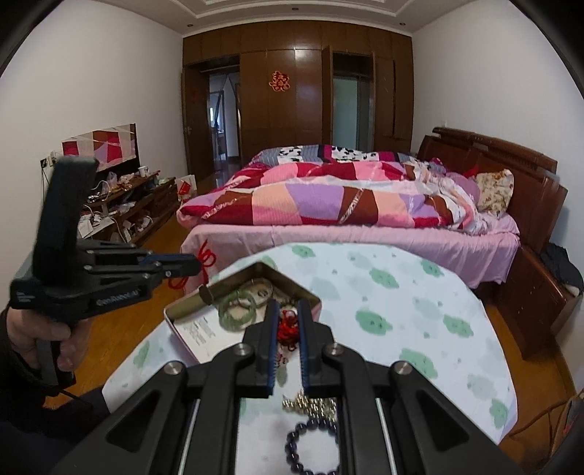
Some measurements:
what is distance of the tin at [181, 322] to the camera -> 316 millimeters.
Tell me the distance from the viewpoint to pixel [367, 179]. -> 1146 millimeters.
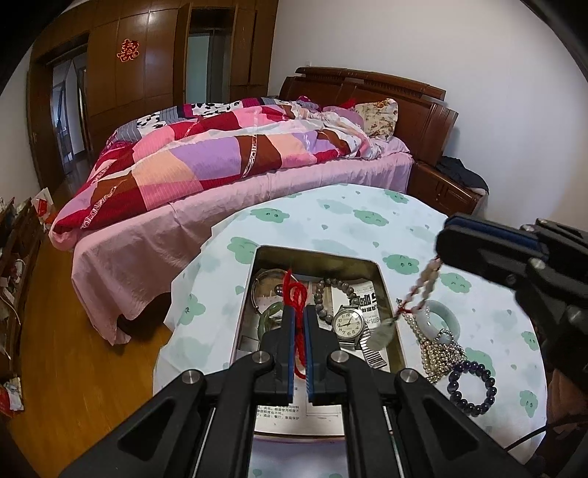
what is distance of the metal tin at [382, 279] to the camera -> 244 millimeters.
Tell me the distance from the viewpoint to the bench at [331, 217]. -> 398 millimeters.
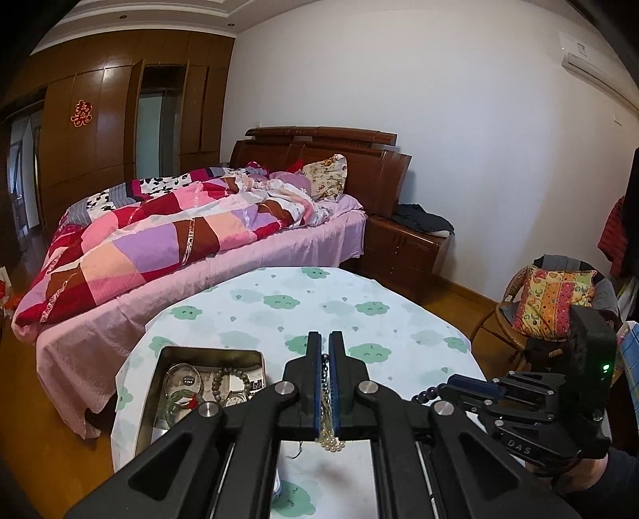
what is distance of pixel [298, 143] to the camera -> 2005 millimeters.
Tell me the distance from the viewpoint to pixel [530, 238]. -> 1257 millimeters.
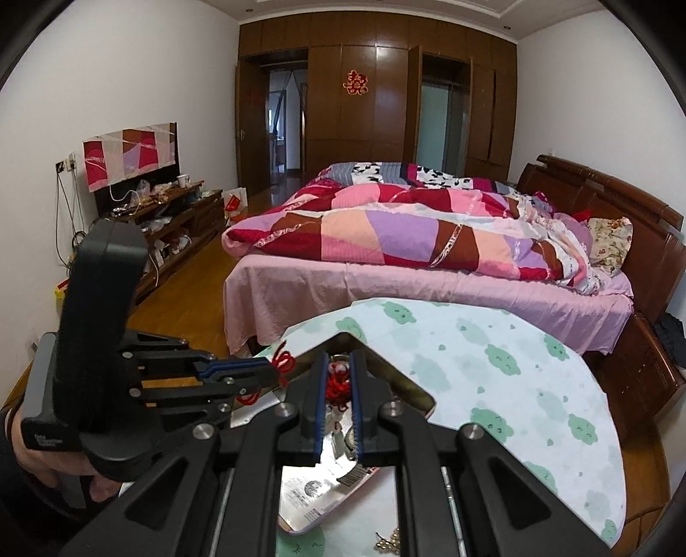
what is distance of pixel [470, 190] to the camera -> 1130 millimeters.
Tell me the distance from the viewpoint to pixel [234, 191]. -> 2744 millimeters.
